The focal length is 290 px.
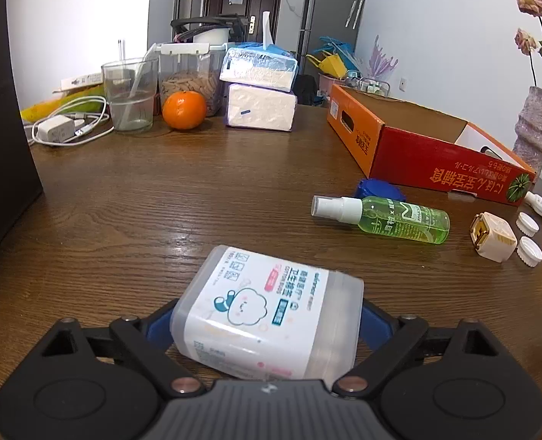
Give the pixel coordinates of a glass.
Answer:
(129,95)

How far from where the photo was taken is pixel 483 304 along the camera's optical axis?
18.6 cm

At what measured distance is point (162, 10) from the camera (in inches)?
83.97

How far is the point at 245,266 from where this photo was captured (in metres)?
0.141

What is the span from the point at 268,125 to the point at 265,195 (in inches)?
7.14

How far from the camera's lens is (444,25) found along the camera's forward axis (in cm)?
110.9

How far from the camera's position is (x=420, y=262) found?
0.220 meters

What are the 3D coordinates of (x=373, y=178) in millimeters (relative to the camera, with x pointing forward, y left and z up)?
(321, -120, 50)

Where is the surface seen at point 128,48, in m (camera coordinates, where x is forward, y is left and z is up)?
(1.998, 1.279, 1.558)

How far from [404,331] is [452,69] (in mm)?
1614

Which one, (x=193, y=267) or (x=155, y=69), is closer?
(x=193, y=267)

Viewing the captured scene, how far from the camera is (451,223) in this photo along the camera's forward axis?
27.7cm

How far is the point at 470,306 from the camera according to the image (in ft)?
0.605

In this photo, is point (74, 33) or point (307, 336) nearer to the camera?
point (307, 336)

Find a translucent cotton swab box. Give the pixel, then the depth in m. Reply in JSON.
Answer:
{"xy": [267, 308], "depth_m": 0.121}

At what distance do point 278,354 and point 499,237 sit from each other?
0.840 feet

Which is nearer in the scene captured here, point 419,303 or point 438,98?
point 419,303

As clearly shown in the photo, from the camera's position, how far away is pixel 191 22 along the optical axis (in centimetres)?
36.6

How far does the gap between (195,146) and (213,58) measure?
153 mm
